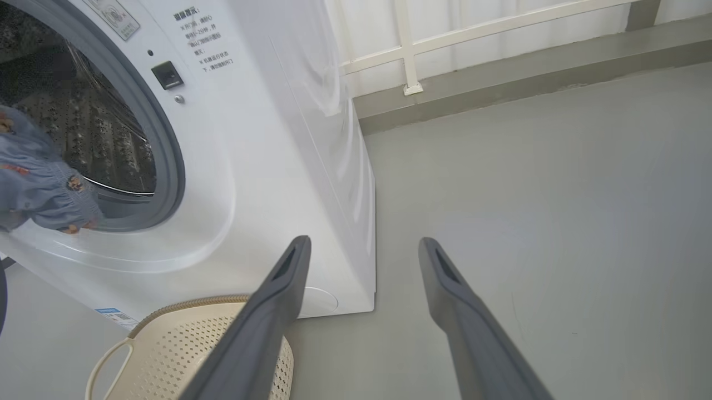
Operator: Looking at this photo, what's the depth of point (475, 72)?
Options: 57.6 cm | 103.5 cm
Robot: 103.5 cm
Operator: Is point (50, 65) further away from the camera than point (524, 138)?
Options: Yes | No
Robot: No
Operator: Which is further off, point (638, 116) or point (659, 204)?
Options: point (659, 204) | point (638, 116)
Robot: point (638, 116)
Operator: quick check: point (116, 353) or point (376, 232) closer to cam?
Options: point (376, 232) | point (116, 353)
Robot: point (116, 353)
